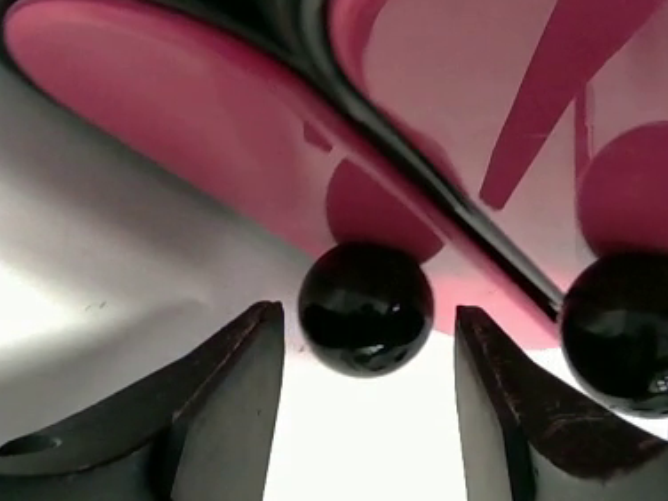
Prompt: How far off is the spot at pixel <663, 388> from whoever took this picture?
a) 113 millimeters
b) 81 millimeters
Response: a

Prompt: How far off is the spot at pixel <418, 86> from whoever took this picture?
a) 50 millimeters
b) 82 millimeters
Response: b

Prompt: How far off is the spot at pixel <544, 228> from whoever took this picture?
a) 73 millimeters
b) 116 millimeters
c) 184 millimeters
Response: b

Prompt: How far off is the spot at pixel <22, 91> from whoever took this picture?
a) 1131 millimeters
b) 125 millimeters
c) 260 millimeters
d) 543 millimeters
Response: b

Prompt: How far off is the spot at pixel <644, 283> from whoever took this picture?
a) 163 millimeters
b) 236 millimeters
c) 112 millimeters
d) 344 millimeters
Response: c

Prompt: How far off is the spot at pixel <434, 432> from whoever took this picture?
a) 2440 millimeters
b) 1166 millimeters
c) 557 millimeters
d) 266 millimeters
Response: d

